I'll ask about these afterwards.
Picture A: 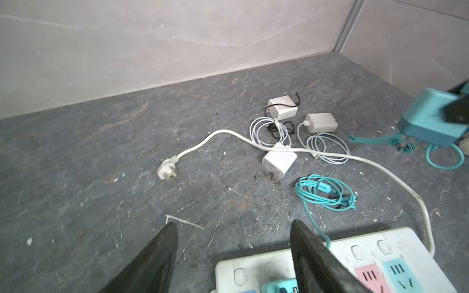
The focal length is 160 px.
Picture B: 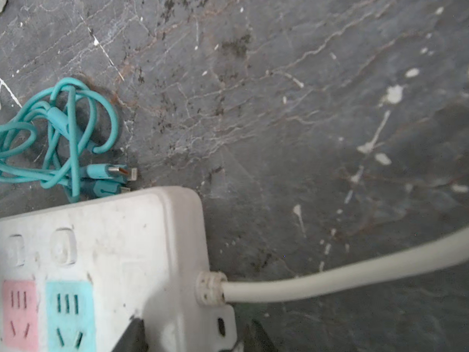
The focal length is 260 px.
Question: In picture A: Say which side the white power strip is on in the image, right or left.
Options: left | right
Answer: right

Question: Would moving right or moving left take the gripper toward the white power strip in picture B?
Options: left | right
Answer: left

